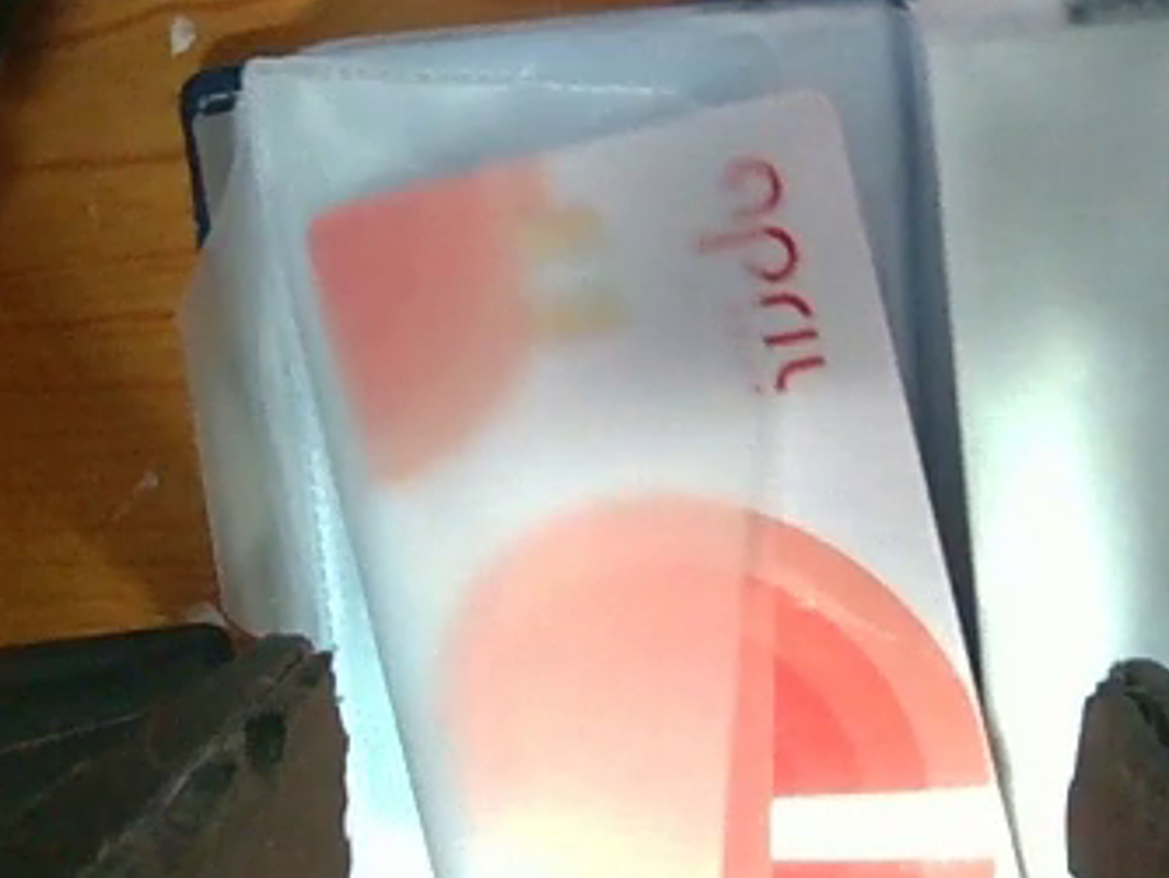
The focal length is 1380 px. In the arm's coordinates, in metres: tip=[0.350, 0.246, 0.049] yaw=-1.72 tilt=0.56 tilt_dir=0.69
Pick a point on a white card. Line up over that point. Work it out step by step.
White card: pixel (670, 564)
Spot straight below the gripper: (841, 593)
Gap right in the image ≈ -0.015 m
Gap up in the image ≈ 0.001 m
Image right, in the arm's axes = (cos(yaw), sin(yaw)) = (cos(-1.72), sin(-1.72)) = (-0.149, -0.989)
Image up, in the arm's axes = (-sin(yaw), cos(yaw)) = (0.989, -0.149)
Move = gap right * image right + gap up * image up = -0.015 * (-0.149, -0.989) + 0.001 * (0.989, -0.149) = (0.003, 0.015) m
Target = tip + move = (0.350, 0.246) + (0.003, 0.015) = (0.353, 0.261) m
Distance to move = sqrt(0.003^2 + 0.015^2) = 0.015 m
Lined up before moving (within 0.02 m)? 0.015 < 0.02, so yes
